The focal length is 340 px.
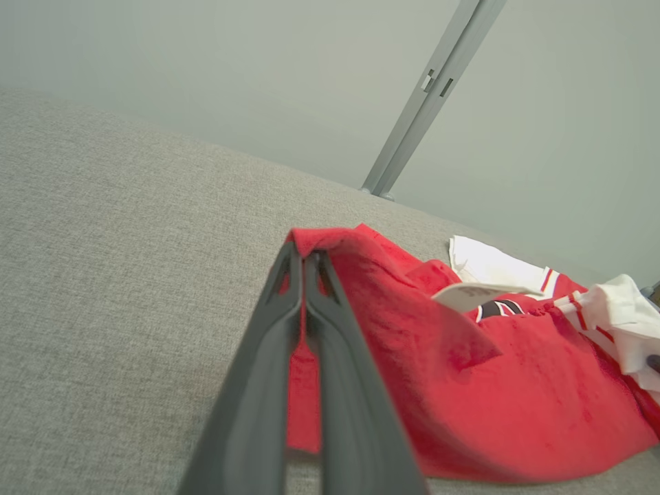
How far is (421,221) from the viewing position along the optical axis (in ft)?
1.216

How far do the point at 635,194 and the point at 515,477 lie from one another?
89.8 centimetres

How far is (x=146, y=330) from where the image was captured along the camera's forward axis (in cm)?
15.2

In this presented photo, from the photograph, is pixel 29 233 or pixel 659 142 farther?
pixel 659 142

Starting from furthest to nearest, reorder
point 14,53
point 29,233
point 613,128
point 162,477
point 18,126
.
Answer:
point 613,128 > point 14,53 > point 18,126 > point 29,233 > point 162,477

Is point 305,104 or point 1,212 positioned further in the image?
point 305,104

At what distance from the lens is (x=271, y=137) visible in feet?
1.996

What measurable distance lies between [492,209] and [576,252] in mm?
302

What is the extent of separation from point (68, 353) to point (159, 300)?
4.6 centimetres

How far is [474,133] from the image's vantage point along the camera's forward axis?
671 mm

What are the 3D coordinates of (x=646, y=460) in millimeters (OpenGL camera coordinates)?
(218, -147, -244)

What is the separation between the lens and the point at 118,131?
270 millimetres

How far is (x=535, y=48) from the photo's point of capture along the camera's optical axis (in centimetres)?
58.6

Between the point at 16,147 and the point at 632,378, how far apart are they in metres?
0.483

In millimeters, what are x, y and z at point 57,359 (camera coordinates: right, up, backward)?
(-112, -46, -126)

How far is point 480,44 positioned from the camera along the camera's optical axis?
56.9 centimetres

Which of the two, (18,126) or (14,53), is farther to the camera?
(14,53)

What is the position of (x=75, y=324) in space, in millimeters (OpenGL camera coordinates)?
(-113, -35, -139)

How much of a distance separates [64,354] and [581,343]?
347mm

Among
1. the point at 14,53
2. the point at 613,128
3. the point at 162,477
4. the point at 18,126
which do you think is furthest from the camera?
the point at 613,128

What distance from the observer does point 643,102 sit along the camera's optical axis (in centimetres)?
67.1

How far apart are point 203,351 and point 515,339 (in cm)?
21.2

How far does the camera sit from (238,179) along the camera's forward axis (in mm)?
289
